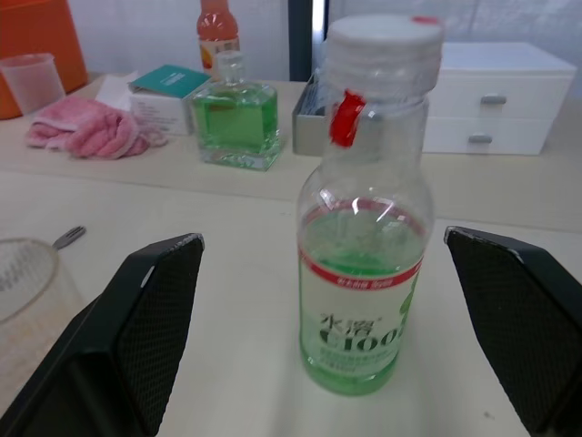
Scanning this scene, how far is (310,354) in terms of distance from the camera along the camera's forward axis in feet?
0.68

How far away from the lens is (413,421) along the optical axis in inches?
7.96

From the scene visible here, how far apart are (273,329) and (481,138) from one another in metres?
0.35

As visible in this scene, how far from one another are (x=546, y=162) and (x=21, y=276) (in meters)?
0.54

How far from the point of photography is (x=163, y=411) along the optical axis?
0.237 feet

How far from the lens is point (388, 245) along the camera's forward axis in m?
0.15

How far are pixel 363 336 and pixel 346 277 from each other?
0.04 m

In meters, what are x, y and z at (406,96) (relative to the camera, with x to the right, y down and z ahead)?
(0.037, -0.038, 0.114)

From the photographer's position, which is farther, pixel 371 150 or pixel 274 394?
pixel 274 394

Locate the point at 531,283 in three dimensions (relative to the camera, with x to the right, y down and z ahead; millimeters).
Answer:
(46, 13, 68)

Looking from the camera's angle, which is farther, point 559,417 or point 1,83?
point 1,83

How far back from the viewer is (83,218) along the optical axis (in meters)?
0.37

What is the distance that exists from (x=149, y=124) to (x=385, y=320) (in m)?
0.45

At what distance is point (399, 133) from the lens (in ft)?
0.41

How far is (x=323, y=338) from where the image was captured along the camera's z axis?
7.54 inches

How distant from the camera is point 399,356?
0.23 metres

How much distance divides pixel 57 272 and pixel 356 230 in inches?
5.77

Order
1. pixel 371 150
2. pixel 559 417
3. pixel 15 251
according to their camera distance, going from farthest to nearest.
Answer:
pixel 15 251
pixel 371 150
pixel 559 417

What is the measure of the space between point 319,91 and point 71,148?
0.33 m

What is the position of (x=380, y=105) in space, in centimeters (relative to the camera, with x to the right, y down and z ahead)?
(2.9, -3.6, 11.7)

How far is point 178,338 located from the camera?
81 mm

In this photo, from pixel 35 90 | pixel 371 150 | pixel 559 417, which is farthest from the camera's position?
pixel 35 90

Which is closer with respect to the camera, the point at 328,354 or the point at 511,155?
the point at 328,354
